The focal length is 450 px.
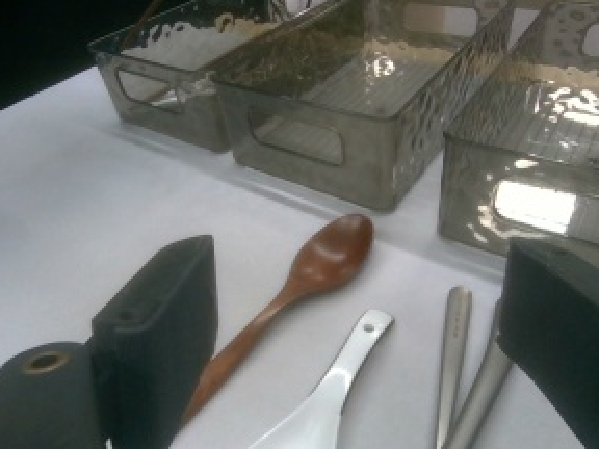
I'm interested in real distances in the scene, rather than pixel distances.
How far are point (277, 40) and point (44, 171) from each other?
0.242m

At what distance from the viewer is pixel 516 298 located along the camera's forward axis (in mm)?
91

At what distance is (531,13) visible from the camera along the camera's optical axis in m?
0.430

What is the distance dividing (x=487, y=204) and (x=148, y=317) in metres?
0.236

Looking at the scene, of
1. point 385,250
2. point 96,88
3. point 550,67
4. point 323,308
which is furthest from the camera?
point 96,88

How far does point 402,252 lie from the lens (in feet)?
0.961

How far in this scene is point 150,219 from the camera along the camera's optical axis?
350mm

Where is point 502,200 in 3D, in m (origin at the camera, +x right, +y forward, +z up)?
(0.116, 0.253, 0.014)

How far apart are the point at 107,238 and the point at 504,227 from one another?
0.901ft

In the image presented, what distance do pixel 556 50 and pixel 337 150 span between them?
24.3 cm

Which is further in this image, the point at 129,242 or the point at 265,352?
the point at 129,242

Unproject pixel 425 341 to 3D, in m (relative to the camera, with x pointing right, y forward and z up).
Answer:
(0.069, 0.242, -0.064)

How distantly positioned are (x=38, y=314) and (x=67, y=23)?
467 mm

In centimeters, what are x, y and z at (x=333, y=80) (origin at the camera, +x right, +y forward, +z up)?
(3.7, 48.4, 15.4)

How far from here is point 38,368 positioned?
6.4cm

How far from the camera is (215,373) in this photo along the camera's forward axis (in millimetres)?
236

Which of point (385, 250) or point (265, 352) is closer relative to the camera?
point (265, 352)

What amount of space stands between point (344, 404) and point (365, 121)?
0.538ft

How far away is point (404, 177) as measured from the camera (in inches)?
12.52

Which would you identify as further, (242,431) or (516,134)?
(516,134)

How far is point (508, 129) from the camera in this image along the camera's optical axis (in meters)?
0.377

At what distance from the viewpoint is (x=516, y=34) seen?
1.416ft

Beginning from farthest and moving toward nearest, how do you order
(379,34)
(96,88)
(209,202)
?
(96,88) > (379,34) > (209,202)
